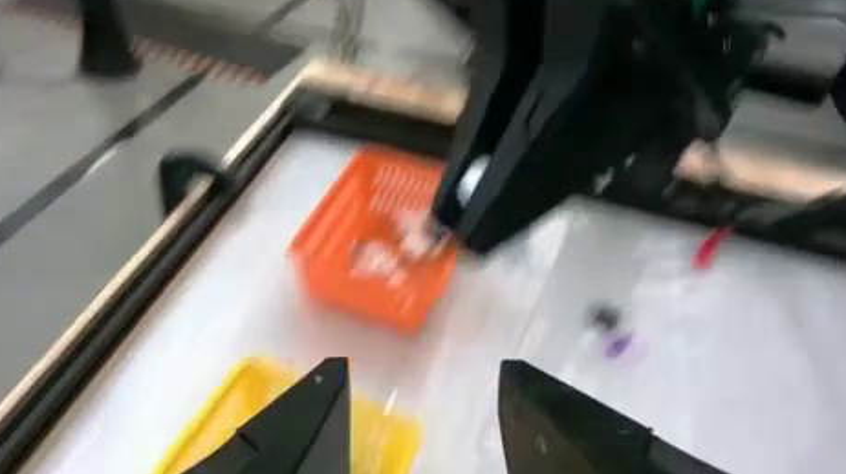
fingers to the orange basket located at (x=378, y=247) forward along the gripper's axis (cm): 37.5
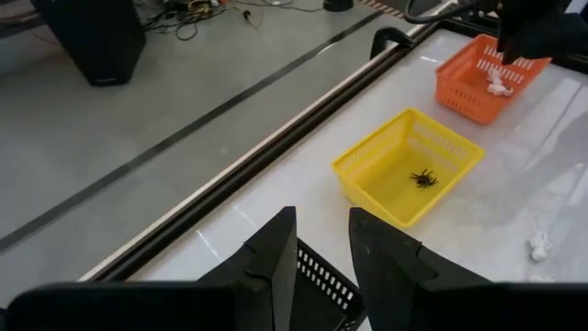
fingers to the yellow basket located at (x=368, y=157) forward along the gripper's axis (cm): 27.8
